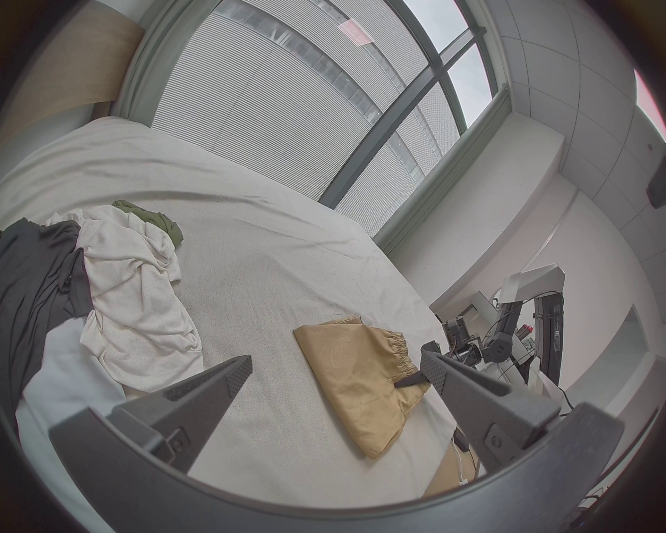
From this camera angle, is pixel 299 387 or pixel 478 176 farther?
pixel 478 176

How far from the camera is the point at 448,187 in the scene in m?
1.711

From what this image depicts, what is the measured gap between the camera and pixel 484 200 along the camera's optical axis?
4.933 feet

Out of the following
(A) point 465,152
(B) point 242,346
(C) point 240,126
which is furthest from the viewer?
(A) point 465,152

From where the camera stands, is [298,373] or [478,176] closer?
[298,373]

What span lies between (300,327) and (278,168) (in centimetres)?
116.3

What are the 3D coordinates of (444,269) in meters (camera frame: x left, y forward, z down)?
(-1.214, 1.744, 0.027)

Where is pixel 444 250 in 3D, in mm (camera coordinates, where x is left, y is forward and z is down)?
(-1224, 1761, -174)

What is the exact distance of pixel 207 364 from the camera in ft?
0.620

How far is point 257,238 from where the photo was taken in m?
0.461

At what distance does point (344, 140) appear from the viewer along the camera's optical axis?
118.9 centimetres

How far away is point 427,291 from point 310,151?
1778mm

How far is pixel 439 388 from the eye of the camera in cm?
6.8

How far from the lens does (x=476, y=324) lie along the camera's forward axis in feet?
6.274

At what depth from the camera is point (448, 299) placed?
2050 mm

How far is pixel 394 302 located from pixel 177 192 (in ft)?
2.760

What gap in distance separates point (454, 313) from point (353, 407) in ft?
8.011

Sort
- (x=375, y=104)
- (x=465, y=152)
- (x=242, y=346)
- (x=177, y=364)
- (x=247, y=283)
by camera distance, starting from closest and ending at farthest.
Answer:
(x=177, y=364) → (x=242, y=346) → (x=247, y=283) → (x=375, y=104) → (x=465, y=152)

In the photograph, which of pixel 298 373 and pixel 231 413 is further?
pixel 298 373

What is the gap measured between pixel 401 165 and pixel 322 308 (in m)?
1.554

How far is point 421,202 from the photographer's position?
170.7 centimetres

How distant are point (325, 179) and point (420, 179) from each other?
1.009 m

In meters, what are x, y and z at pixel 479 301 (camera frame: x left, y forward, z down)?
(-1.673, 1.665, 0.399)
